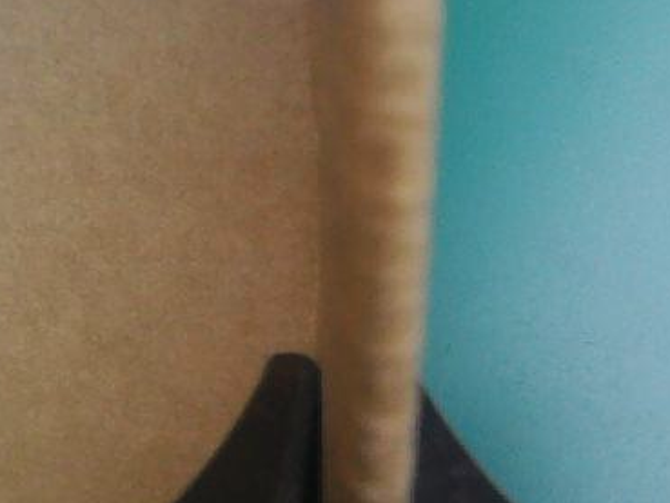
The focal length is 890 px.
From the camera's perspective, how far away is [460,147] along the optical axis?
40.8 centimetres

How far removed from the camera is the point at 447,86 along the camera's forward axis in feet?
1.381

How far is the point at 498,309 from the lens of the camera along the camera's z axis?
37.9cm

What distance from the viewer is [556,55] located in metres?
0.413

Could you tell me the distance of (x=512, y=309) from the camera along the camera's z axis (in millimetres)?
378

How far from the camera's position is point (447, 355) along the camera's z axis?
37.8 centimetres

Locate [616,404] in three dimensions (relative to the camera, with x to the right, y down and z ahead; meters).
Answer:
(0.109, 0.059, 0.355)

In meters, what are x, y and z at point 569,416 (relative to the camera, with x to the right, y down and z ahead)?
(0.091, 0.064, 0.358)

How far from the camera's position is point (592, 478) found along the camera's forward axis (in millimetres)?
349

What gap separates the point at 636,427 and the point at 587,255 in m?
0.071

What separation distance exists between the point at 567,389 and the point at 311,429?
0.281m

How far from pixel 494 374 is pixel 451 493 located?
29.0cm

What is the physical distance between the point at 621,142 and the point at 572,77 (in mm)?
40

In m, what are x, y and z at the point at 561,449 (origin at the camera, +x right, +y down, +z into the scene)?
(0.088, 0.076, 0.355)

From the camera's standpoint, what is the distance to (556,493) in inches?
13.79

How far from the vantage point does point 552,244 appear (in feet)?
1.258

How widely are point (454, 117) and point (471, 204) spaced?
45 mm
